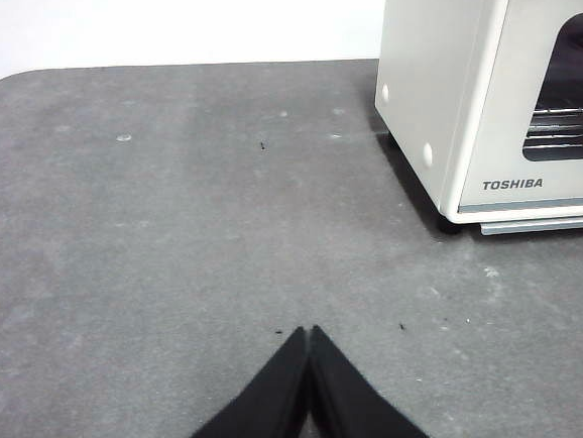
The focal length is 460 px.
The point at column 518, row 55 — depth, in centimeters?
Roughly 24.7 cm from the viewpoint.

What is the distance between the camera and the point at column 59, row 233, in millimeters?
I'd estimate 355 mm.

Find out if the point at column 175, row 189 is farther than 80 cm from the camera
No.

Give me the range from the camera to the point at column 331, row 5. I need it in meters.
Approximately 0.669 m.

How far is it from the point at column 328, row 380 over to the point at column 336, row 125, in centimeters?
Looks like 44.8 cm.

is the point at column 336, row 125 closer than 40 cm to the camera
No.

